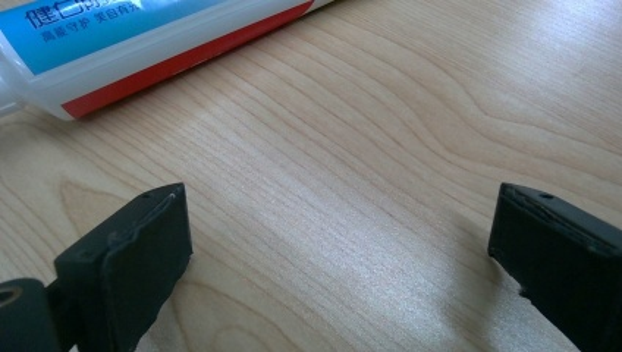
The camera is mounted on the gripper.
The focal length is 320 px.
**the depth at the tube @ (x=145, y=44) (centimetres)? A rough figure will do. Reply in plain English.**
The camera depth at the tube @ (x=145, y=44) is 11 cm.

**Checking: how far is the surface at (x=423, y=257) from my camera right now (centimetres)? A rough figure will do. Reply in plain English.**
The surface at (x=423, y=257) has a depth from the camera of 10 cm.

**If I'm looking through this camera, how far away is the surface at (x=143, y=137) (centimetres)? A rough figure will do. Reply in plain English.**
By my estimate, the surface at (x=143, y=137) is 12 cm from the camera.

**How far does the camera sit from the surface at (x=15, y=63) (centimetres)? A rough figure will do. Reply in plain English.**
The distance from the camera to the surface at (x=15, y=63) is 10 cm.

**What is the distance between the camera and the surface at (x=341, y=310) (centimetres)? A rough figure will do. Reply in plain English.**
The camera's distance to the surface at (x=341, y=310) comes out to 9 cm.

